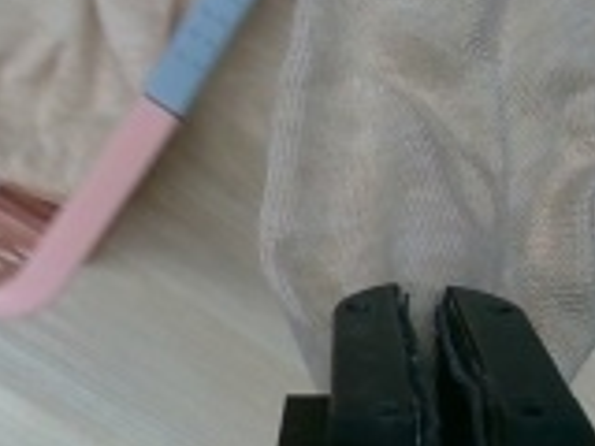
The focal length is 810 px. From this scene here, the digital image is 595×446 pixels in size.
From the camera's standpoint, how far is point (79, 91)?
0.856ft

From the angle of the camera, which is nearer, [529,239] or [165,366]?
[529,239]

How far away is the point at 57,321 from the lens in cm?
28.0

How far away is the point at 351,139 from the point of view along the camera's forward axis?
0.14m

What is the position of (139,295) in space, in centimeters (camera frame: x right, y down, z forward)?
(-5.4, 2.5, 28.0)

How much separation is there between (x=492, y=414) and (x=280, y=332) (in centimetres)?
20.3

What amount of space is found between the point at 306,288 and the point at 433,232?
0.02 m

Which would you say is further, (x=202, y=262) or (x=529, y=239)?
(x=202, y=262)

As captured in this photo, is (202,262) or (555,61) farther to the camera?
(202,262)

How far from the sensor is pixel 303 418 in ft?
0.30

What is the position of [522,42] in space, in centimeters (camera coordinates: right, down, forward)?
(3.9, -3.1, 14.1)

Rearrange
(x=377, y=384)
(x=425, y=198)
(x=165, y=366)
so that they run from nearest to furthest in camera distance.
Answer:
(x=377, y=384)
(x=425, y=198)
(x=165, y=366)

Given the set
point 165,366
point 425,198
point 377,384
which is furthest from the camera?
point 165,366

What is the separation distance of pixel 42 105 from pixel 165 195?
48 millimetres

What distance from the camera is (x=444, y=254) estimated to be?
12.9cm

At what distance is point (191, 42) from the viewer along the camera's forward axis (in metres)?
0.20

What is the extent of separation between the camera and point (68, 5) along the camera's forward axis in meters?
0.26

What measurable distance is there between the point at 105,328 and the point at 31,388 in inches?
1.30

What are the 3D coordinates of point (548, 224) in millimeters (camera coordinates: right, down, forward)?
(45, 0, 141)

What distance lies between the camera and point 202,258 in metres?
0.28

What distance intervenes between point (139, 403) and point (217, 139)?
0.312 feet

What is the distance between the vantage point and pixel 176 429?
0.916ft

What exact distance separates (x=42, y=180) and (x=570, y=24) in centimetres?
16.9
